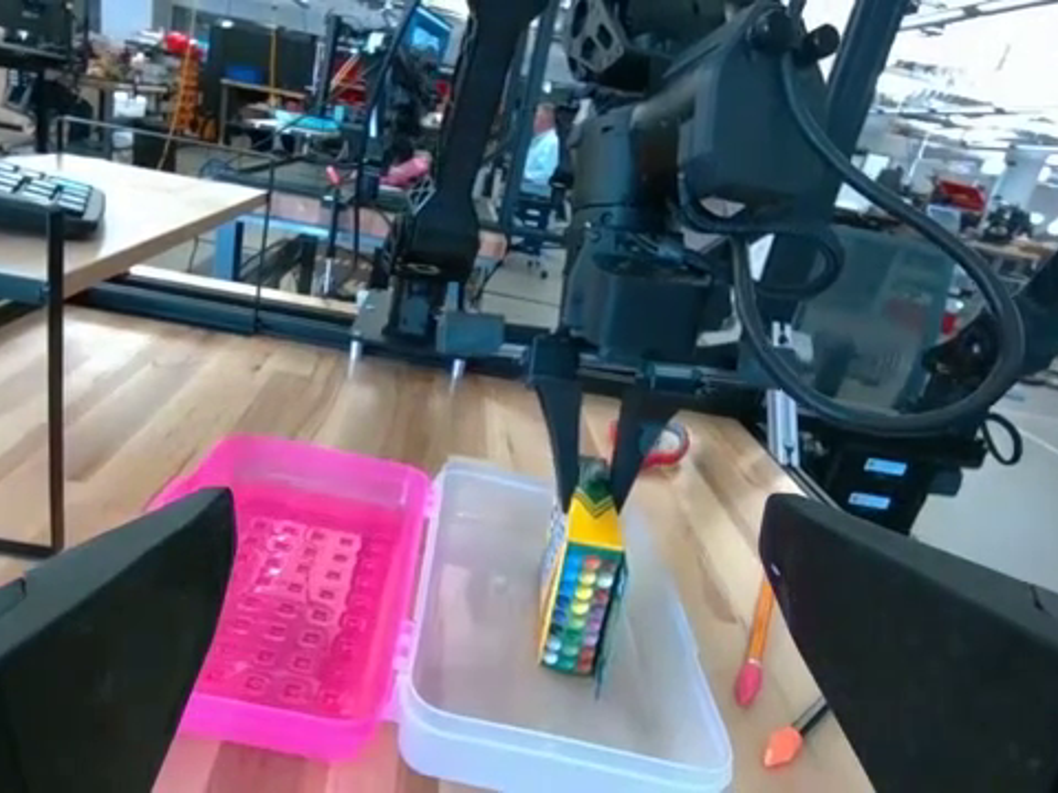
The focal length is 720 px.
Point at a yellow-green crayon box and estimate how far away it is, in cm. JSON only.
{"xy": [585, 558], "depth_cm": 32.7}
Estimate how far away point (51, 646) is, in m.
0.06
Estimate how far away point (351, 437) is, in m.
0.55
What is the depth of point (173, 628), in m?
0.09
